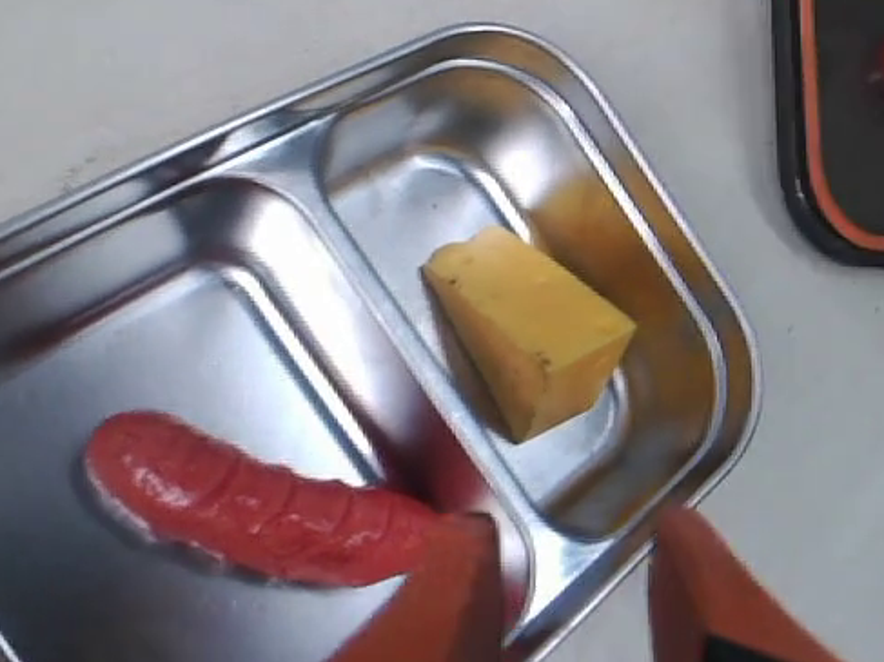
quick one: does the red sausage seen at [173, 481] move right or left to get to the cheese seen at [543, 338]?
Answer: right
Which vertical direction in the image is the cheese seen at [543, 338] from the red sausage seen at [173, 481]? Answer up or down.
Answer: up
